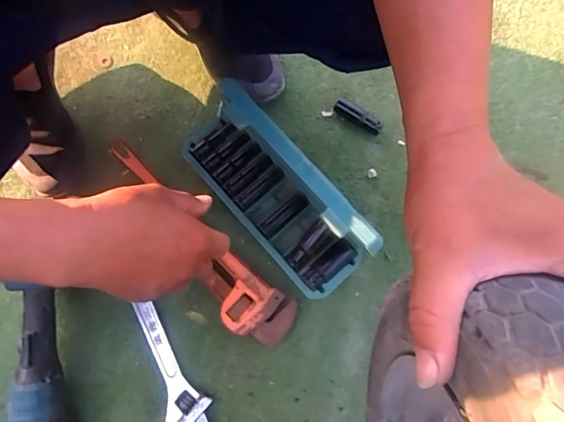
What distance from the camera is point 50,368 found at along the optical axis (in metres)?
0.552

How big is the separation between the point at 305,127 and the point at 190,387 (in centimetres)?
40.1

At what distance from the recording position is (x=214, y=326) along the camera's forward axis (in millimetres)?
618

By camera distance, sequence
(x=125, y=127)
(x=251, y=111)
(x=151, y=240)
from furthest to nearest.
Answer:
(x=125, y=127)
(x=251, y=111)
(x=151, y=240)

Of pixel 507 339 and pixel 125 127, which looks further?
pixel 125 127

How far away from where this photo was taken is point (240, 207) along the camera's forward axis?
61.6 centimetres

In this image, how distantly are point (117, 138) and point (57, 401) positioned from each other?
1.219 feet

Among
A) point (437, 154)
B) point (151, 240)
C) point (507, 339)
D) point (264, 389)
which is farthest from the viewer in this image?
point (264, 389)

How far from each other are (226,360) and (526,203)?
0.479 meters

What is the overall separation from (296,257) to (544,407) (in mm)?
459

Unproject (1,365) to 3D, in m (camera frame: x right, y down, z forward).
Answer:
(-0.383, 0.211, 0.605)

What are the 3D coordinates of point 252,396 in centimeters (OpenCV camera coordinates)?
(-4.0, 24.8, 59.5)

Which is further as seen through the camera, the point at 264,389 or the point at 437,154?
the point at 264,389

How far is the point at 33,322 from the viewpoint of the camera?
553 mm

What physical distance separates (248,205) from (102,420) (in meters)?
0.346

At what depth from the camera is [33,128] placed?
612 millimetres

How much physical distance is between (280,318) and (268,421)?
135 millimetres

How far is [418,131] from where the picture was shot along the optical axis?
264 mm

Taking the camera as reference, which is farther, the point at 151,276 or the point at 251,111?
the point at 251,111

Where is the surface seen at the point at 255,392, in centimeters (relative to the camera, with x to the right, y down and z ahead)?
(-3.5, 24.3, 59.6)

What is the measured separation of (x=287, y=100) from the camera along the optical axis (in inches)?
27.23

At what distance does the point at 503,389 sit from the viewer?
0.168 m

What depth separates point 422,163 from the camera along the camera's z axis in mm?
253
